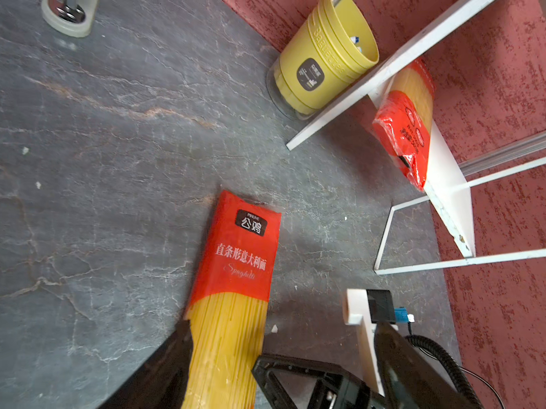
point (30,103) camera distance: 21.0 centimetres.
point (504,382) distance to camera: 53.6 centimetres.
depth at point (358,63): 31.5 centimetres.
